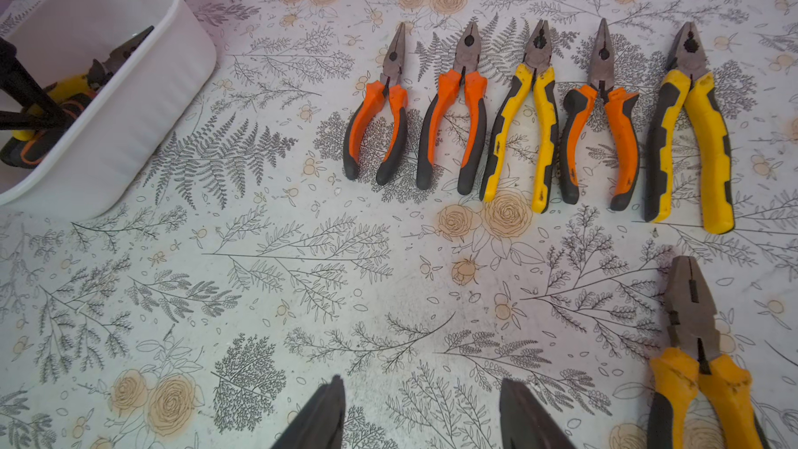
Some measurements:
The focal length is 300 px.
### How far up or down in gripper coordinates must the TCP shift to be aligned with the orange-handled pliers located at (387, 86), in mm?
up by 77

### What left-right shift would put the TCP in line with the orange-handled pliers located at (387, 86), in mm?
left by 31

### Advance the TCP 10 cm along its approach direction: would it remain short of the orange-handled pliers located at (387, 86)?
Yes

